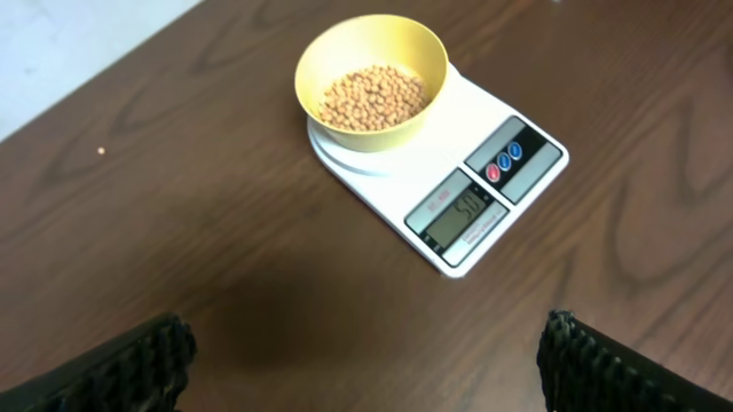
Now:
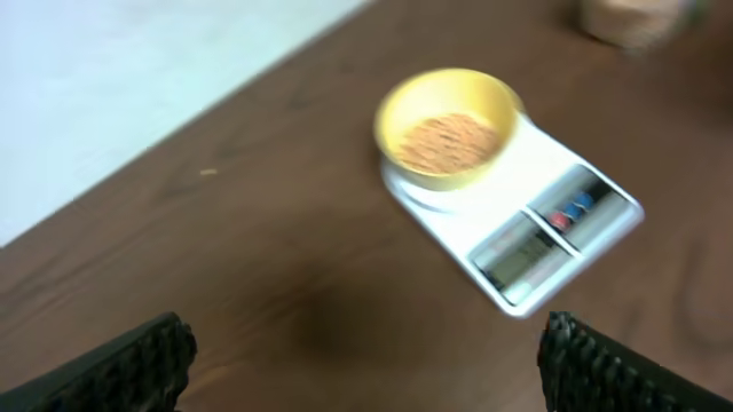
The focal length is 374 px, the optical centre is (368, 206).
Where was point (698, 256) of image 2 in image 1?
[624, 199]
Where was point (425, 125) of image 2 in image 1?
[348, 80]
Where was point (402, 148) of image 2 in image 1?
[325, 107]
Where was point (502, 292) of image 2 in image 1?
[441, 255]
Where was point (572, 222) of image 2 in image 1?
[506, 175]
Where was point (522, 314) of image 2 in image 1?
[463, 274]
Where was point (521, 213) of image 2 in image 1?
[458, 170]
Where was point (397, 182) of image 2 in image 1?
[323, 145]
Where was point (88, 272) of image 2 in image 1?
out of view
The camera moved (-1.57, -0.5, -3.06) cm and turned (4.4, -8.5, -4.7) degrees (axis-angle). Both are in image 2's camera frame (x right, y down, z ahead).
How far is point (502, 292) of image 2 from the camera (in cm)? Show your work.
Same point in image 1: (441, 255)
Lens distortion: small
Corrected for the turn = (441, 255) rotated by (-4.4, 8.5, 4.7) degrees = (496, 296)
Disparity in x = 496 - 502 = -6 px, too small to triangulate
Depth: about 29.9 cm
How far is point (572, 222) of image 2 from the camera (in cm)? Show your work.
Same point in image 1: (506, 175)
Lens distortion: small
Corrected for the turn = (506, 175) rotated by (-4.4, 8.5, 4.7) degrees = (574, 217)
Disparity in y = 217 - 222 = -5 px, too small to triangulate
Depth: about 31.6 cm
